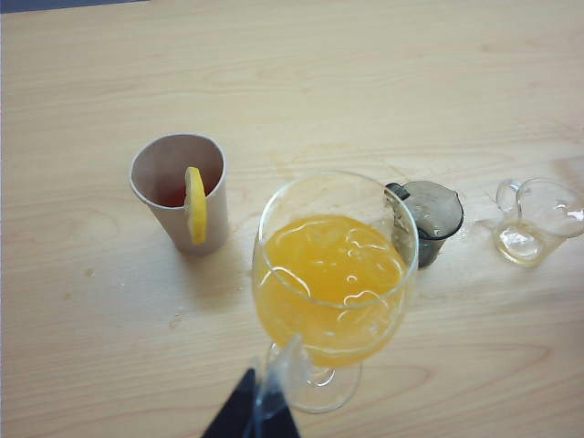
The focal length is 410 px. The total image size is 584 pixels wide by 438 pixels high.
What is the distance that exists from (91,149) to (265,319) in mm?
347

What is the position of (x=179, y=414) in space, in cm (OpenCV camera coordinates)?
(-8.9, 14.4, 30.9)

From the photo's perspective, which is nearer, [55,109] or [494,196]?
[494,196]

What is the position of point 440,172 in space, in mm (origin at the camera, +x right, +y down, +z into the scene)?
(149, -51, 441)

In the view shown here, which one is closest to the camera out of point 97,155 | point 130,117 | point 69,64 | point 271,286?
point 271,286

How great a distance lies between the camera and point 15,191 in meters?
0.413

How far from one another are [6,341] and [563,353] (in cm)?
45.1

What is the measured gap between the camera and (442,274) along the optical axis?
37.6 cm

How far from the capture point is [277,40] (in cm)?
55.7

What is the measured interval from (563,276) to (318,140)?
0.272 meters

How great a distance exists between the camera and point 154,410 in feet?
1.017

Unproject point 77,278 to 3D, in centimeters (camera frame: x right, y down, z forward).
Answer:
(-19.5, 5.1, 36.5)

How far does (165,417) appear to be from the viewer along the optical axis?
1.009 feet

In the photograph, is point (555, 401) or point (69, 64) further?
point (69, 64)

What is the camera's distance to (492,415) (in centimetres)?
31.3

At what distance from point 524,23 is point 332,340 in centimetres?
61.0

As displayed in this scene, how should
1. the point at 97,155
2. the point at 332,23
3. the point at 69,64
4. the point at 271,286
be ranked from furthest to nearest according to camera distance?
the point at 332,23 > the point at 69,64 > the point at 97,155 > the point at 271,286

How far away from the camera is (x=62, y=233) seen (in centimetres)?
38.9

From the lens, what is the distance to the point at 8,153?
43.9 cm

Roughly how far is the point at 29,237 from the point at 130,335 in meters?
0.144

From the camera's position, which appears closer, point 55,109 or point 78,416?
point 78,416

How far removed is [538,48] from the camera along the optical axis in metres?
0.561

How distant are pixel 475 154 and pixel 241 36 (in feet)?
1.118
